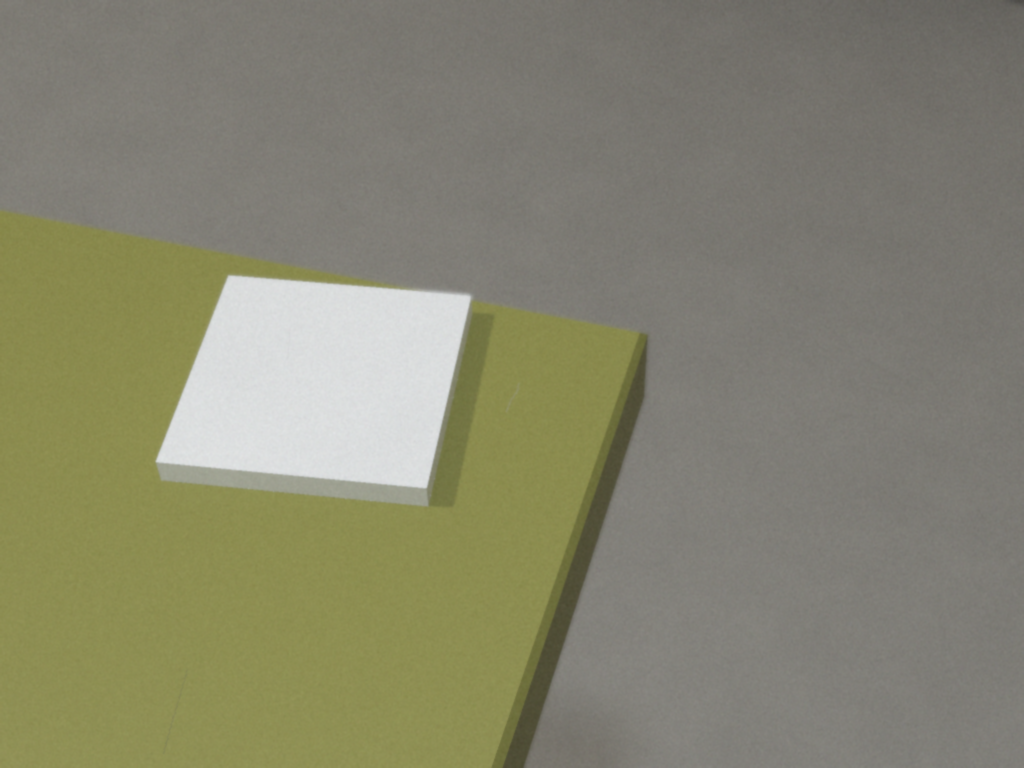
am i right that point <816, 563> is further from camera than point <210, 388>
yes
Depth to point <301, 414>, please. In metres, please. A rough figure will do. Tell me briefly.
From the lens, point <301, 414> is about 0.40 meters away.
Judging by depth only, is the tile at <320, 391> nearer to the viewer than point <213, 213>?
yes
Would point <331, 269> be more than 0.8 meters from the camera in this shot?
yes
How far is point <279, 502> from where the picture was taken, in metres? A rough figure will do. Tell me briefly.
The camera sees point <279, 502> at a depth of 0.39 meters.
